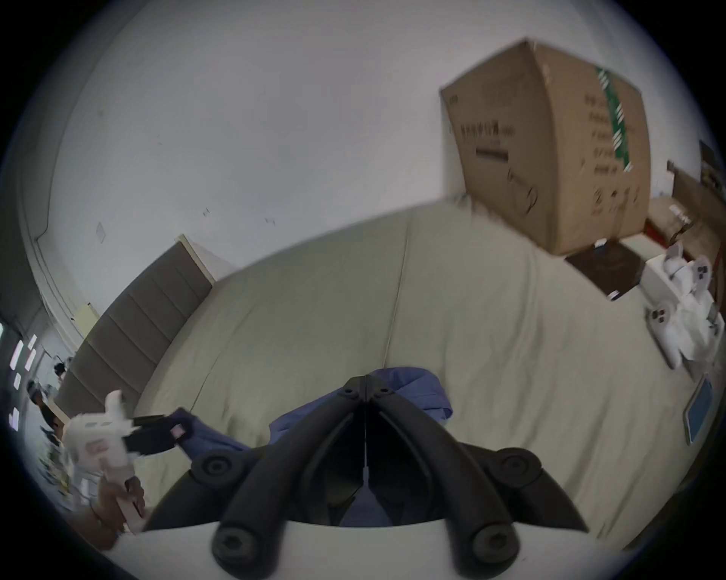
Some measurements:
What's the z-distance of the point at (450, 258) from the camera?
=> Roughly 49.4 centimetres
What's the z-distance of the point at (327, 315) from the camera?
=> Roughly 49.0 centimetres
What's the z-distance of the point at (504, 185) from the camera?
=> Roughly 49.6 centimetres
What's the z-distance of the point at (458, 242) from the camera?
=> Roughly 54.2 centimetres
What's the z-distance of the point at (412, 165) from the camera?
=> Roughly 79.5 centimetres
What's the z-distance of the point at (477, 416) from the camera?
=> Roughly 21.8 centimetres
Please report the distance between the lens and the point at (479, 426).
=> Roughly 20.6 centimetres
